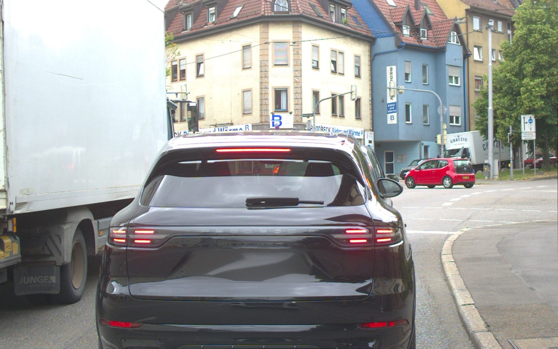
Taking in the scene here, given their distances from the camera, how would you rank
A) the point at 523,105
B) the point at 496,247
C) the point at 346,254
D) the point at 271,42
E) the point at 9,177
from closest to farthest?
the point at 346,254 → the point at 9,177 → the point at 496,247 → the point at 523,105 → the point at 271,42

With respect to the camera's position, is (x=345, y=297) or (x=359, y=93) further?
(x=359, y=93)

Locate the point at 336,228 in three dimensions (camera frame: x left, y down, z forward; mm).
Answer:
(-330, 322, 5577)

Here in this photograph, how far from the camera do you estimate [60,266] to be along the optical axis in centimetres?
899

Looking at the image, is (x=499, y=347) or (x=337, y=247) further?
(x=499, y=347)

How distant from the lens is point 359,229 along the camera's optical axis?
5.69 m

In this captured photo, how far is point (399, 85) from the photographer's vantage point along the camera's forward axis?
256ft

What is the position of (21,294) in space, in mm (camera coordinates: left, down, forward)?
(2309, 1110, 9007)

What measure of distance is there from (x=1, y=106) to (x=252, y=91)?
63810 millimetres

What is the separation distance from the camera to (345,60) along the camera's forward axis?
242 feet

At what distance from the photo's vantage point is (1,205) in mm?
7297

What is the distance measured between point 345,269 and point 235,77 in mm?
67118

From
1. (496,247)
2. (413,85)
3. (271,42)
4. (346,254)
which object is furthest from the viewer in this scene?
(413,85)

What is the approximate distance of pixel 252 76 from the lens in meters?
70.8

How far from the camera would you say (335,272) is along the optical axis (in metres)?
5.54

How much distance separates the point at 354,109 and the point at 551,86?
16836 mm

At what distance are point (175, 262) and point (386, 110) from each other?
2899 inches

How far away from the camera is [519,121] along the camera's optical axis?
6389 cm

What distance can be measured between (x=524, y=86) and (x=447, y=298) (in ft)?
186

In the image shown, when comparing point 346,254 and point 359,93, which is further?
point 359,93

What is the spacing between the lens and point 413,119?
7813cm

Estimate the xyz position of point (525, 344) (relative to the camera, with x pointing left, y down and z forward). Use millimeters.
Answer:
(-1864, 1296, 7490)

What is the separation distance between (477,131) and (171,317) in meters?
72.7
